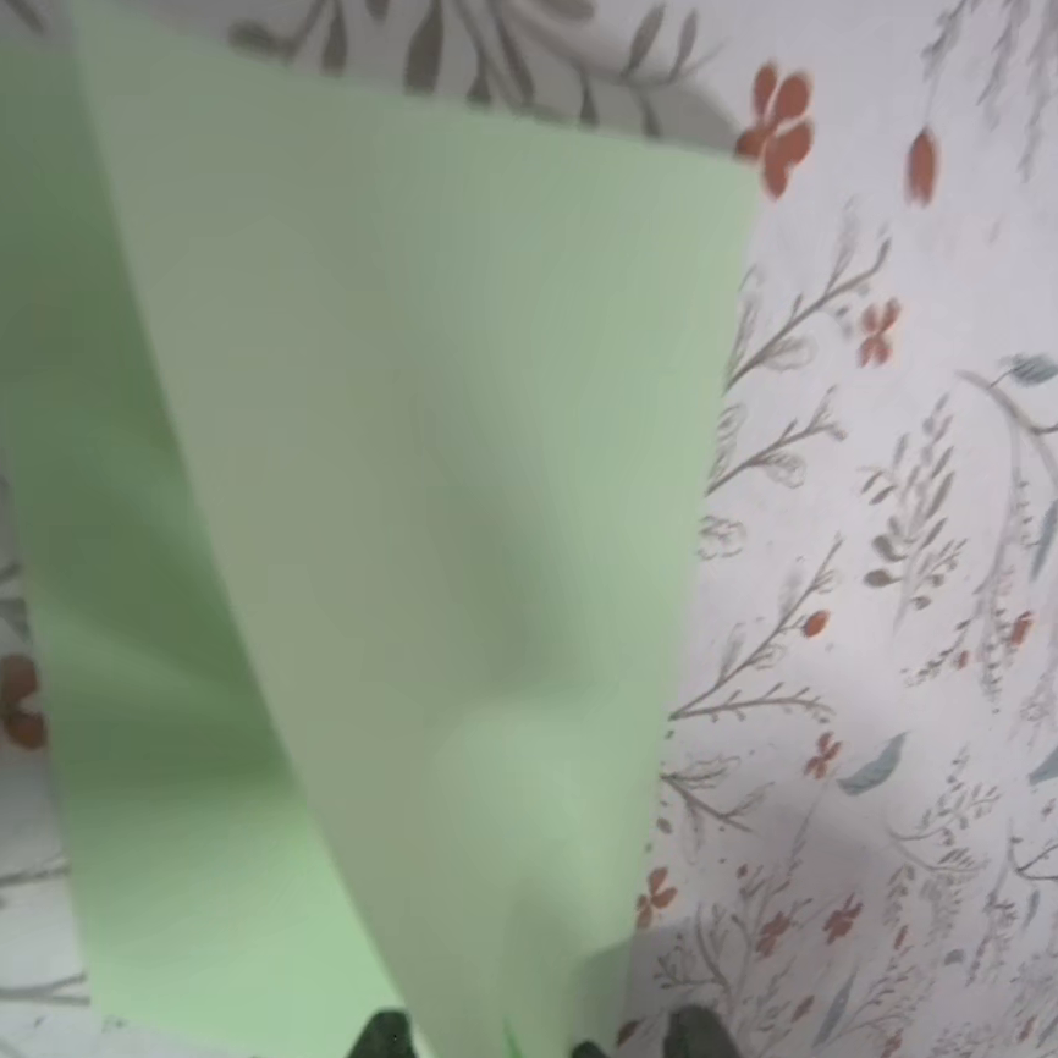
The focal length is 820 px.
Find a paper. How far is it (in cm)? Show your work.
Location: (419, 296)
Endpoints: (225, 1040), (361, 85)
Apparent size = sqrt((361 - 225)**2 + (1040 - 85)**2) = 965 px
Physical size ~ 11.9 cm
Distance = focal length * physical size / apparent size = 820 * 11.9 / 965 = 10.1 cm
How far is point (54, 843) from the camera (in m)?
0.096
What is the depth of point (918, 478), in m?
0.178
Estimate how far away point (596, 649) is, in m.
0.134
